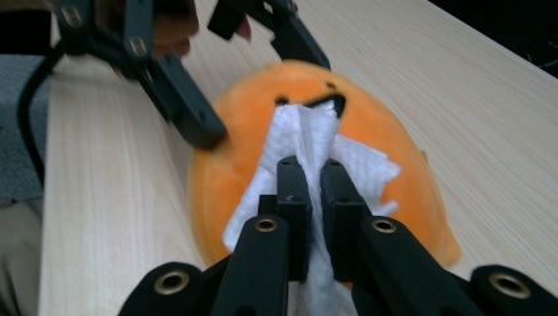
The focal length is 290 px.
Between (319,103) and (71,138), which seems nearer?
(319,103)

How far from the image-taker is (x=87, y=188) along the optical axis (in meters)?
0.198

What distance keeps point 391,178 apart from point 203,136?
6.8 centimetres

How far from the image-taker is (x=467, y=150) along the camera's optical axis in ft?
0.901

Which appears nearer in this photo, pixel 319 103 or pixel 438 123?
pixel 319 103

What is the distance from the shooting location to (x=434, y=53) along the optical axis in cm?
40.2

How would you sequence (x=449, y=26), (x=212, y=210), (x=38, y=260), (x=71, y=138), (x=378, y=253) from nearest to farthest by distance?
(x=378, y=253) → (x=212, y=210) → (x=71, y=138) → (x=38, y=260) → (x=449, y=26)

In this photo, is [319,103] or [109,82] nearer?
[319,103]

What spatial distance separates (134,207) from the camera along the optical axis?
0.193 meters

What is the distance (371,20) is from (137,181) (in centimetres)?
41.5

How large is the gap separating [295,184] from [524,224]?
24.3 cm

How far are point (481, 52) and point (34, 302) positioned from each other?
605 mm

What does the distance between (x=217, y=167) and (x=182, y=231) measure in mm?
98

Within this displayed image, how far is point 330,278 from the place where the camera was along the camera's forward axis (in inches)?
2.99

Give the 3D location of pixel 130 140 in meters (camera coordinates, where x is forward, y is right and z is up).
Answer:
(0.230, -0.119, 0.014)

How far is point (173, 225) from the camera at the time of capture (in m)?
0.188

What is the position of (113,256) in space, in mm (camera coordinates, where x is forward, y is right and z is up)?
(171, -99, -59)

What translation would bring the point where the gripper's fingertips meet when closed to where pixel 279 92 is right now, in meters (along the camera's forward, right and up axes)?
(0.008, -0.008, 0.034)

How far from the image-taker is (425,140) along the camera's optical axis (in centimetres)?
27.6

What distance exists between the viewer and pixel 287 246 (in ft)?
0.202

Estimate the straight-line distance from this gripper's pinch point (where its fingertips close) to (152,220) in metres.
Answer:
0.125

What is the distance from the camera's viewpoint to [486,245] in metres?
0.208

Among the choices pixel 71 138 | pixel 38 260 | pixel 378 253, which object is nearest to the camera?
pixel 378 253

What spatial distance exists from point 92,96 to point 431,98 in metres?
0.349

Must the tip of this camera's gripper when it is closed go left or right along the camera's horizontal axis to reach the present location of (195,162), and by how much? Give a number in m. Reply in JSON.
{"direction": "left", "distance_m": 0.043}

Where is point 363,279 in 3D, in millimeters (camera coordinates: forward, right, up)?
(66, 20, -28)

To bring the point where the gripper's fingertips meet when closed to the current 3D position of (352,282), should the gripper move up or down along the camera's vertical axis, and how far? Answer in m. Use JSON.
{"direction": "down", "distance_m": 0.026}
